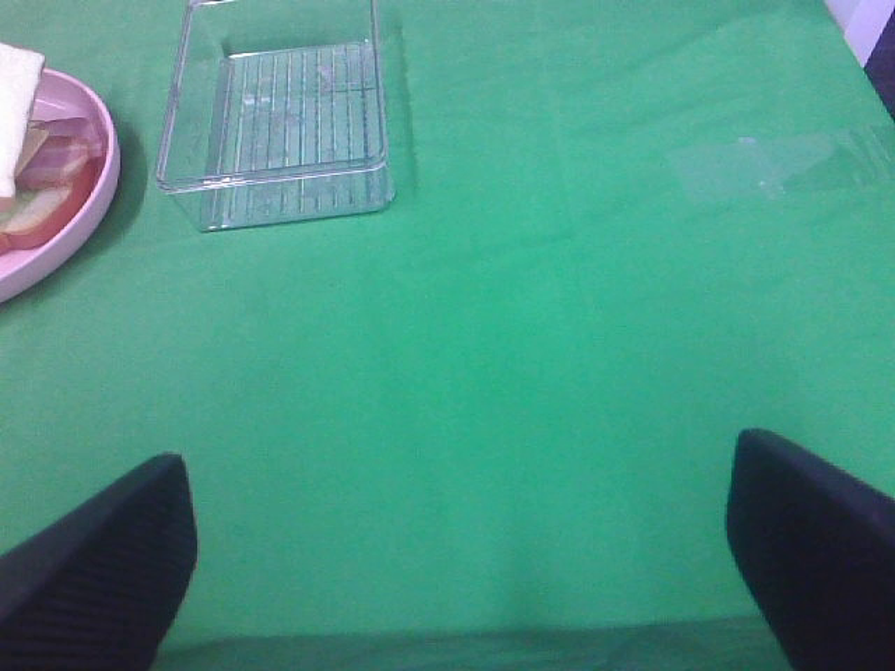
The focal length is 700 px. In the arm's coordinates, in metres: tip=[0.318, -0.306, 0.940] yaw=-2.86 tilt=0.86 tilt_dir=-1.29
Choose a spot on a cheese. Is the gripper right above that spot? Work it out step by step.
Cheese: at (20, 63)
Where the gripper would land: (437, 610)
Gap right in the image ~ -0.241 m
Gap up in the image ~ 0.293 m
Image right, in the arm's axes = (cos(yaw), sin(yaw)) = (cos(-2.86), sin(-2.86)) = (-0.961, -0.278)
Image up, in the arm's axes = (-sin(yaw), cos(yaw)) = (0.278, -0.961)
Move = gap right * image right + gap up * image up = -0.241 * (-0.961, -0.278) + 0.293 * (0.278, -0.961) = (0.313, -0.215) m
Goal = tip + move = (0.318, -0.306) + (0.313, -0.215) = (0.631, -0.521) m
Length of the move = sqrt(0.313**2 + (-0.215)**2) = 0.380 m
Lined up (within 0.02 m)? 0.380 >= 0.02, so no
